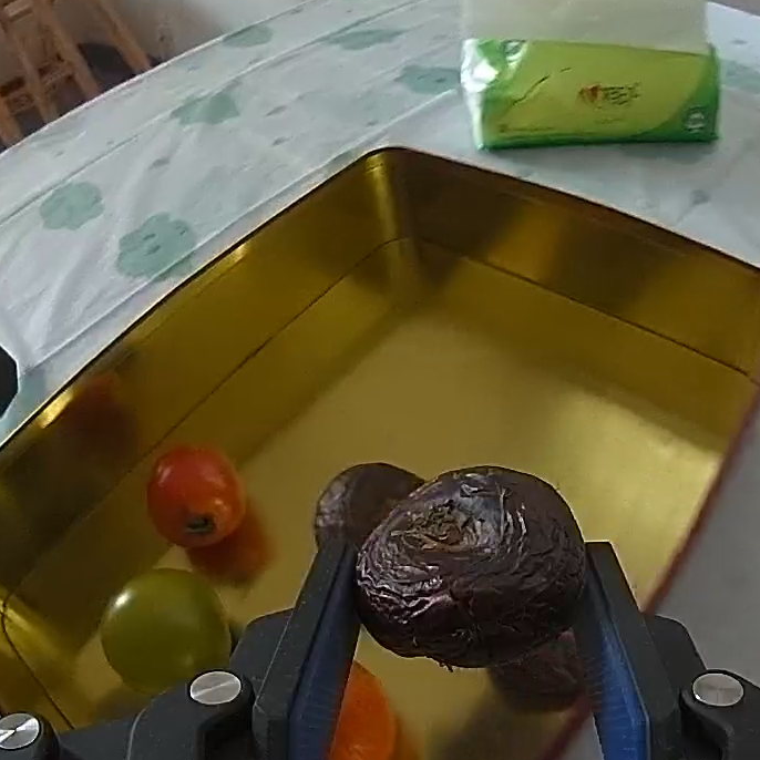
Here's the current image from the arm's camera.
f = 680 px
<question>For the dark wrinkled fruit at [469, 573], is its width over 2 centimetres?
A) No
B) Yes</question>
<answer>B</answer>
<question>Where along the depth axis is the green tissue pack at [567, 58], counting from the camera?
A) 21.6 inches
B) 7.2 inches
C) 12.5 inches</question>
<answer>C</answer>
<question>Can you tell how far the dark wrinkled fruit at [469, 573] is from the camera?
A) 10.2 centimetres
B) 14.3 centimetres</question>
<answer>A</answer>
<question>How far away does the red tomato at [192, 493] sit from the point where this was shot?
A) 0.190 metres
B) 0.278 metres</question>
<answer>A</answer>
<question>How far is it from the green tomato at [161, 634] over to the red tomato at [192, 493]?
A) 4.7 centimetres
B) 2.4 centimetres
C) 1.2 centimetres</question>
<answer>A</answer>
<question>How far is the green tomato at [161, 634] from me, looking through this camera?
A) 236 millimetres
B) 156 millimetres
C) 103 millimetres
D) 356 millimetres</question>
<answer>B</answer>
